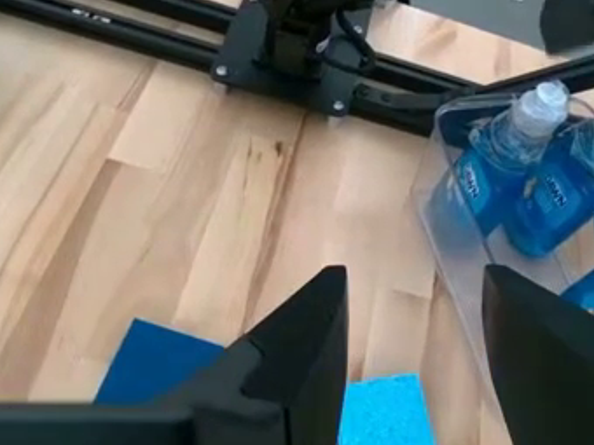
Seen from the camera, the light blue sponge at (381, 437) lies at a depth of 374 mm.
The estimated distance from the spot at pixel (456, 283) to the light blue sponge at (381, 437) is 142 mm.
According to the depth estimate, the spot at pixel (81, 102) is 490 mm from the camera.
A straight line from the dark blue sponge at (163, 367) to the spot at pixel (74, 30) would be 321 mm long.
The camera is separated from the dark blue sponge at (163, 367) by 379 mm.
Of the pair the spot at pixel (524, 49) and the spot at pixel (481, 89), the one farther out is the spot at pixel (524, 49).
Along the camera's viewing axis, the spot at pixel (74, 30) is 523 mm out.
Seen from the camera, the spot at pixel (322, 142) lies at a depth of 508 mm.
